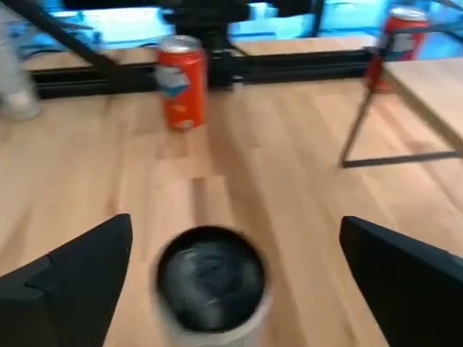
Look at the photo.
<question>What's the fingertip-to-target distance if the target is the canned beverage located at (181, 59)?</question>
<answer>Close to 13.0in.</answer>
